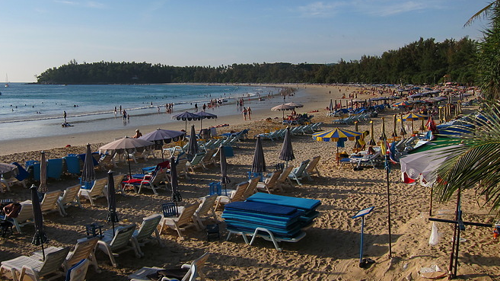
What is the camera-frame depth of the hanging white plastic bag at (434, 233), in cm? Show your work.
Edge pixels: (435, 222), (432, 246)
Physical size across the view ~ 36.6 cm
Size in pixels = sqrt((435 - 432)**2 + (246 - 222)**2) = 24 px
Focal length ~ 410 px
Distance = focal length * physical size / size in pixels = 410 * 36.6 / 24 = 625.2 cm
